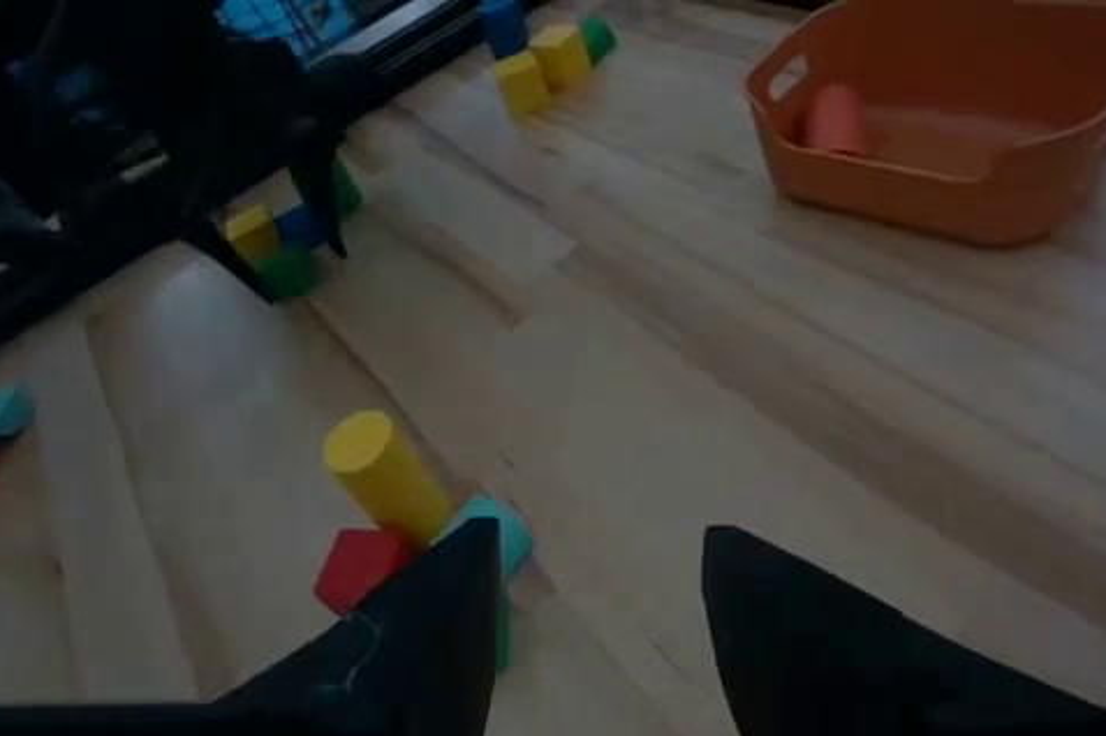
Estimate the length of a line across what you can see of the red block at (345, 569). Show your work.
True size ≈ 3.6 cm
Edges: (316, 594), (391, 532)
Size in pixels = √((391 − 316)² + (594 − 532)²) = 97 px
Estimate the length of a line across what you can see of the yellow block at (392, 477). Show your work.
True size ≈ 2.8 cm
Edges: (361, 503), (418, 456)
Size in pixels = √((418 − 361)² + (503 − 456)²) = 74 px
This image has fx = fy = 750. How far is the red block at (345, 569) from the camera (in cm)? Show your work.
Depth = focal length × true size / size in pixels = 750 × 3.6 / 97 = 27.8 cm
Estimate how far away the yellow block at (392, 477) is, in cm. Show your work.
Depth = focal length × true size / size in pixels = 750 × 2.8 / 74 = 28.4 cm
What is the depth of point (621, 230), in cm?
42.2
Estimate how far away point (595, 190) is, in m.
0.46
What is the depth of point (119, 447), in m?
0.44
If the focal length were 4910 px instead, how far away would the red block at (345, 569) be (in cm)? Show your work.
Depth = focal length × true size / size in pixels = 4910 × 3.6 / 97 = 182.2 cm
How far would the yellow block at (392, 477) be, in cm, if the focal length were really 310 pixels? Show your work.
Depth = focal length × true size / size in pixels = 310 × 2.8 / 74 = 11.7 cm
